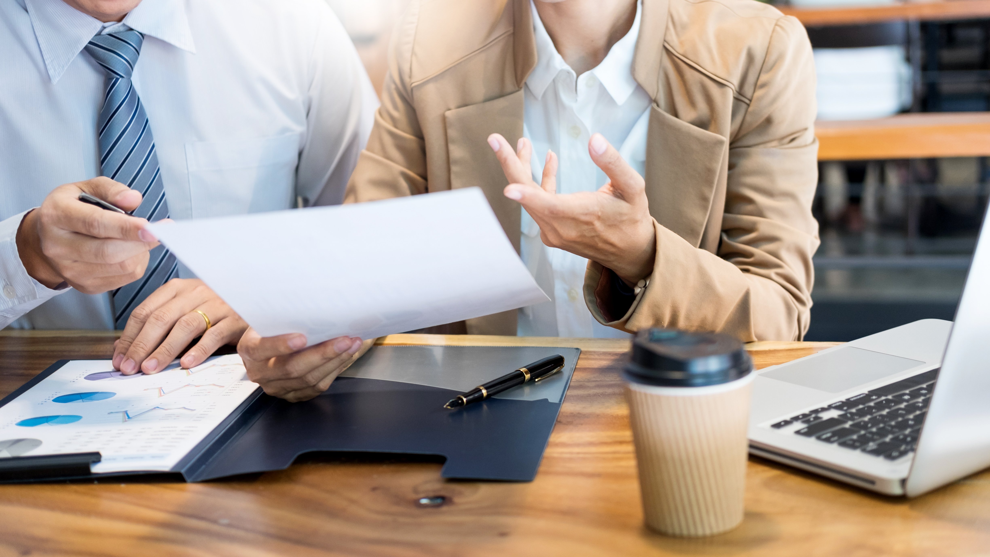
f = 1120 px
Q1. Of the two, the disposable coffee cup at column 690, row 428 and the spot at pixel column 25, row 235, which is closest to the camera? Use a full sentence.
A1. Measured from the camera, the closer of the disposable coffee cup at column 690, row 428 and the spot at pixel column 25, row 235 is the disposable coffee cup at column 690, row 428.

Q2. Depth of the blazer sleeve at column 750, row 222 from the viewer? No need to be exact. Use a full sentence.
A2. The blazer sleeve at column 750, row 222 sits 1141 millimeters from the camera.

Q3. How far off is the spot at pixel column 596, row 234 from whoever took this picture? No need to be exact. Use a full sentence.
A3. Measured from the camera, the spot at pixel column 596, row 234 is 919 millimeters away.

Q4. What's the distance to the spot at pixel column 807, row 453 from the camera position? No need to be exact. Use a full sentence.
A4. The scene depth at the spot at pixel column 807, row 453 is 744 millimeters.

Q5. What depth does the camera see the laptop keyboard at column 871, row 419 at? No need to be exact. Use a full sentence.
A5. Along the camera's viewing axis, the laptop keyboard at column 871, row 419 is 774 millimeters out.

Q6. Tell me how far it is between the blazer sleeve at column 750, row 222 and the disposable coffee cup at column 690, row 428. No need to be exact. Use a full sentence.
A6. The segment joining the blazer sleeve at column 750, row 222 and the disposable coffee cup at column 690, row 428 has a length of 538 millimeters.

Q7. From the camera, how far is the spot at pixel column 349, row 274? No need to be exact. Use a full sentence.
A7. The range from the camera to the spot at pixel column 349, row 274 is 764 millimeters.

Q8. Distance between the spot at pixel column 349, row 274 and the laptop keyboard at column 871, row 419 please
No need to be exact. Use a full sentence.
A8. Measured point to point, the spot at pixel column 349, row 274 and the laptop keyboard at column 871, row 419 are 373 millimeters apart.

